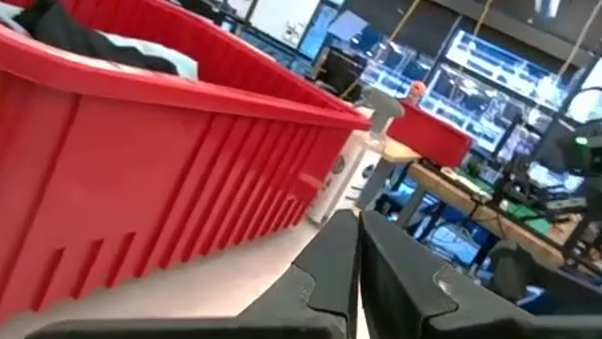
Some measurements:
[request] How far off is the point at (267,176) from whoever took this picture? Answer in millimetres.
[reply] Roughly 501 mm from the viewpoint.
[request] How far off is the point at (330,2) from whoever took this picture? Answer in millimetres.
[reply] Roughly 4440 mm from the viewpoint.
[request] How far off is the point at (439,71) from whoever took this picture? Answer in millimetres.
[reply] Roughly 4195 mm from the viewpoint.
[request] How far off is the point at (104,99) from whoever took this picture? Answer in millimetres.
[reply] Roughly 251 mm from the viewpoint.
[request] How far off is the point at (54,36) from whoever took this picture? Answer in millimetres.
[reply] Roughly 439 mm from the viewpoint.
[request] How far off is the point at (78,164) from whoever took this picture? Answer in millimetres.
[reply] Roughly 265 mm from the viewpoint.
